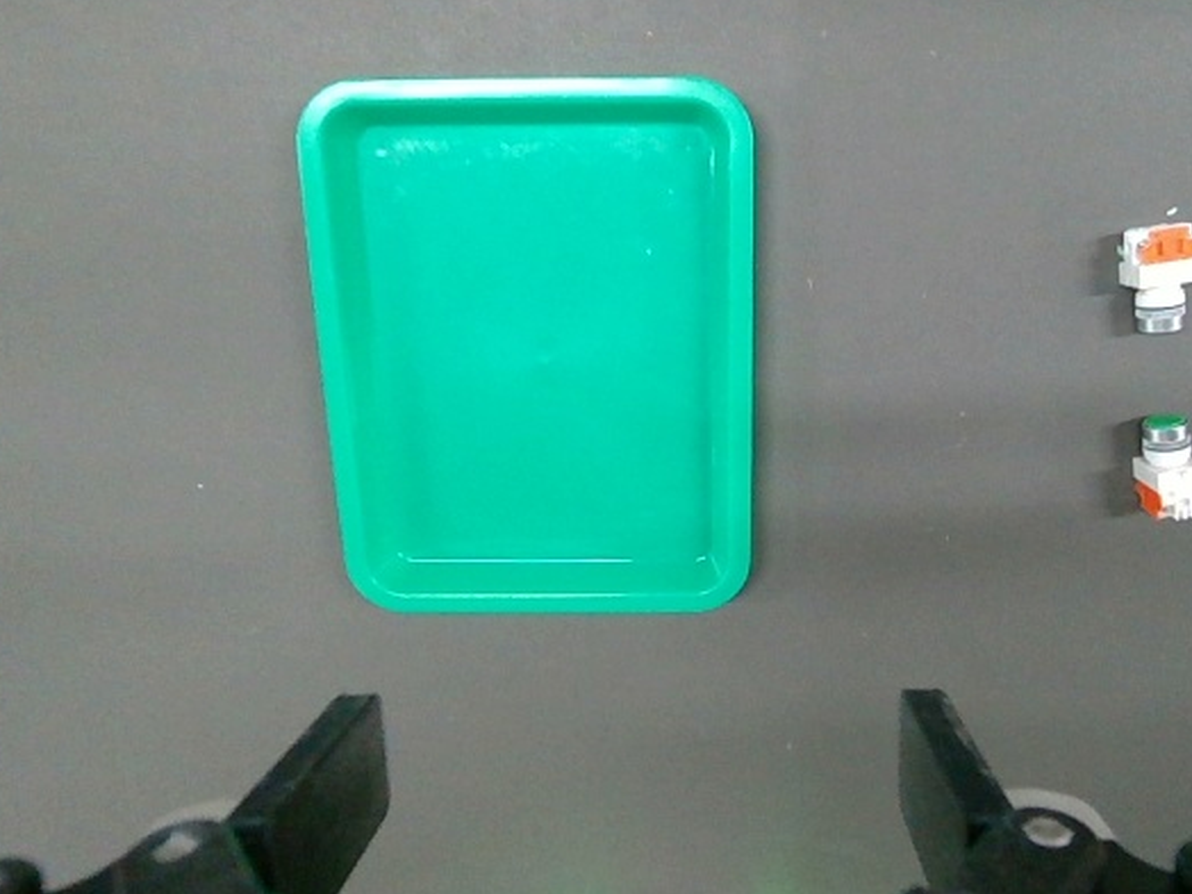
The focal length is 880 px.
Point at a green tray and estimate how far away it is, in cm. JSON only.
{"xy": [535, 242], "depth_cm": 54.6}
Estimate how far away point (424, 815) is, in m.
0.655
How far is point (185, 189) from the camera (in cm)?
53.9
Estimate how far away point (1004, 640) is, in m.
0.616
